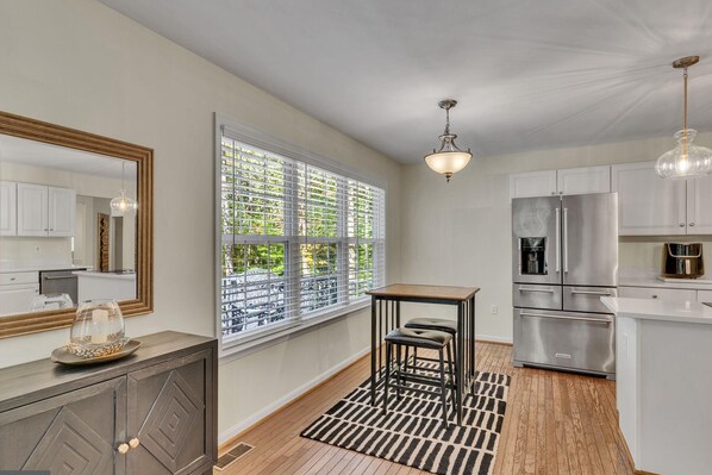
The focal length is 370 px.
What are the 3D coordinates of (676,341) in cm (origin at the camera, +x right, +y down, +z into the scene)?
(182, 59, 213)

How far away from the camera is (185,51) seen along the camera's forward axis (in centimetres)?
224

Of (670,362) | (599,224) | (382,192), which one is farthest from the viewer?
(382,192)

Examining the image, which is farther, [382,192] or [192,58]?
[382,192]

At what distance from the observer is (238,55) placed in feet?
7.58

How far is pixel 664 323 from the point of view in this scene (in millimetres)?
2158

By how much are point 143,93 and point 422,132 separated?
269 centimetres

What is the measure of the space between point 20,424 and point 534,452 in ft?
8.77

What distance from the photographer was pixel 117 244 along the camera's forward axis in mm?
1867

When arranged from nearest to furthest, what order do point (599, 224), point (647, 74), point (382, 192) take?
point (647, 74) < point (599, 224) < point (382, 192)

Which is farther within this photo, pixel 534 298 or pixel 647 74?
pixel 534 298

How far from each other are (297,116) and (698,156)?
2.87 m

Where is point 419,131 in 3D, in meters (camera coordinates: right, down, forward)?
(0.66, -1.10, 3.90)

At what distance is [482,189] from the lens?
5.08 metres

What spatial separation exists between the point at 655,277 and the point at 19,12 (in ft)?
18.0

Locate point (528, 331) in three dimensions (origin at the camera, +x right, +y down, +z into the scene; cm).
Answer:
(187, 102, 407)

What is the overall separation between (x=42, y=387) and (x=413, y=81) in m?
2.61

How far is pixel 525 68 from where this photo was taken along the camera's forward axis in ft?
8.18

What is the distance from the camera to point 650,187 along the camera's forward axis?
13.0 ft

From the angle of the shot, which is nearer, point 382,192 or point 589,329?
point 589,329

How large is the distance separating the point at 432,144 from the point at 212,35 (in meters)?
2.87

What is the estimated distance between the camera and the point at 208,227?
240 centimetres

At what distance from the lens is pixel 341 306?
13.0ft
